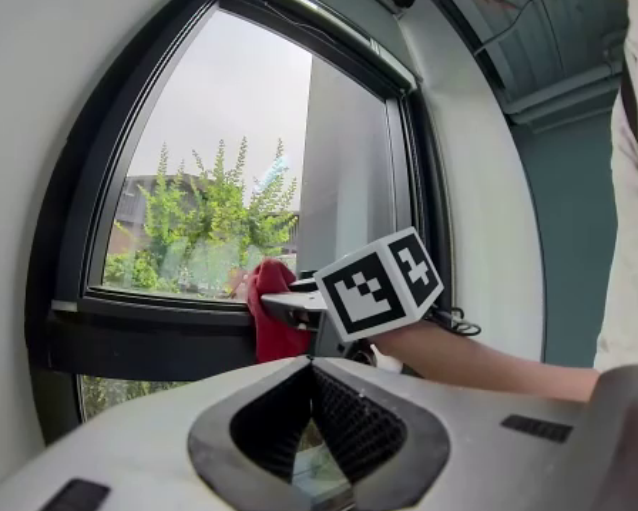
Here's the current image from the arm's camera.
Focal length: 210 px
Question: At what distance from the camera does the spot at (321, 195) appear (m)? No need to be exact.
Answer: The camera is 0.54 m from the spot at (321, 195).

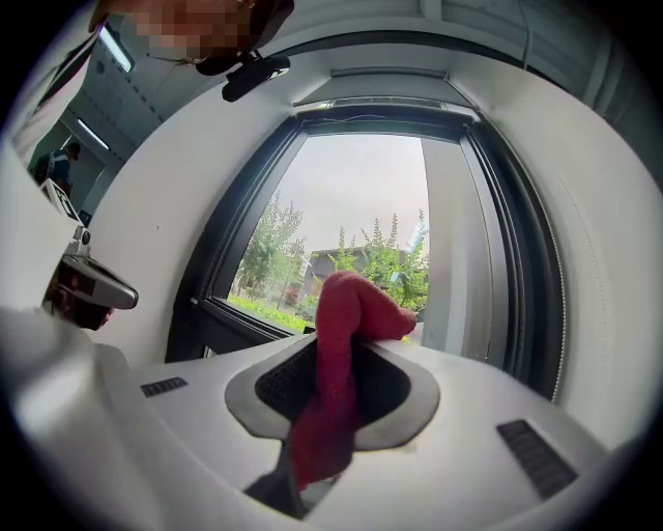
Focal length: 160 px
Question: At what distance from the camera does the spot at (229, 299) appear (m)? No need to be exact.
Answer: The camera is 0.38 m from the spot at (229, 299).

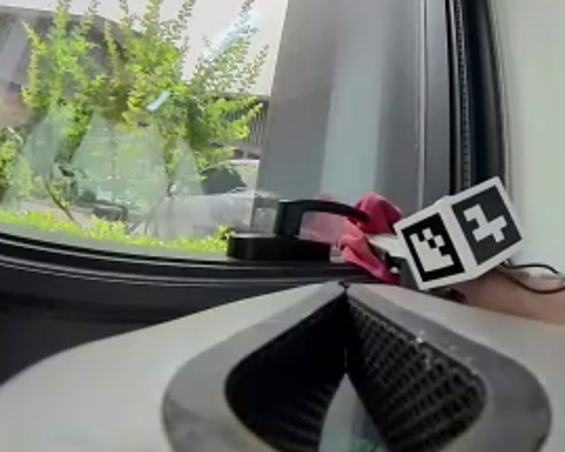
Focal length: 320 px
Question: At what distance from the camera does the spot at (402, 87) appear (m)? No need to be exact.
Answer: The camera is 0.58 m from the spot at (402, 87).

